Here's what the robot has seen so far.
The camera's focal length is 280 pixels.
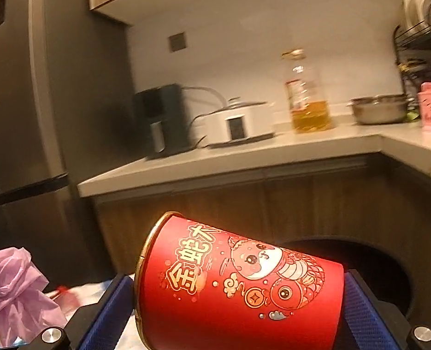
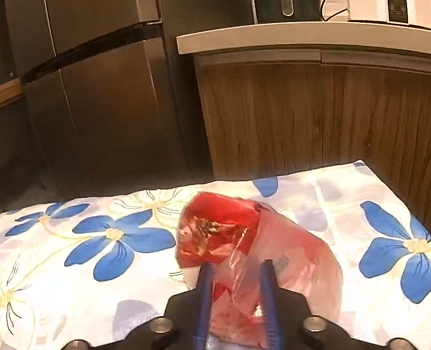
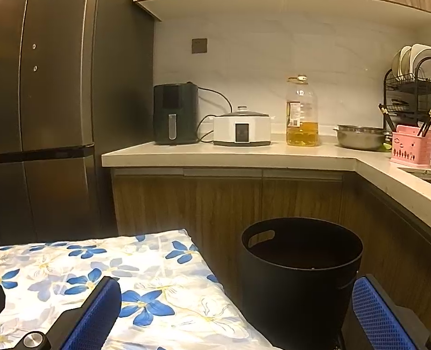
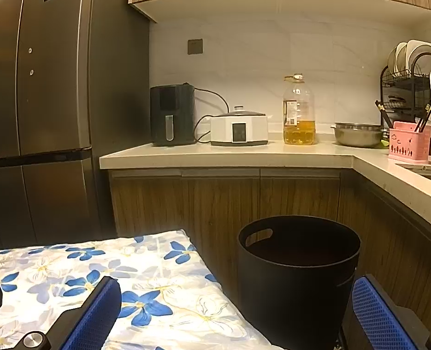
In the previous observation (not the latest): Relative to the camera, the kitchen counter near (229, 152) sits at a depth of 1032 mm.
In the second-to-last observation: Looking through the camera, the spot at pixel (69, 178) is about 1009 mm away.
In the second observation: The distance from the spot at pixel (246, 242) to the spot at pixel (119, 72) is 641 mm.
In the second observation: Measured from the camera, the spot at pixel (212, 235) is 128 mm away.
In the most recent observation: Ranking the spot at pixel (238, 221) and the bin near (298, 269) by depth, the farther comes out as the spot at pixel (238, 221).
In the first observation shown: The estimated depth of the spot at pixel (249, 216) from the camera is 822 mm.
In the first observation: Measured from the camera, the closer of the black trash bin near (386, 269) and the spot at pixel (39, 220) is the black trash bin near (386, 269).
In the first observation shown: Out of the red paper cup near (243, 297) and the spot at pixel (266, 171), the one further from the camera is the spot at pixel (266, 171).
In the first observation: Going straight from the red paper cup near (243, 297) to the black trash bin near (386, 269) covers 258 mm.
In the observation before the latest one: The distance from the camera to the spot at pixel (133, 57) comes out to 1302 mm.
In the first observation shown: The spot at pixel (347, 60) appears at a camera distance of 1139 mm.
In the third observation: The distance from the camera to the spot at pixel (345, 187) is 960 mm.
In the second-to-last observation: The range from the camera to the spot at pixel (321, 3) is 1136 mm.
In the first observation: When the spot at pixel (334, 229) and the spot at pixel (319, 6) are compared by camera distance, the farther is the spot at pixel (319, 6).
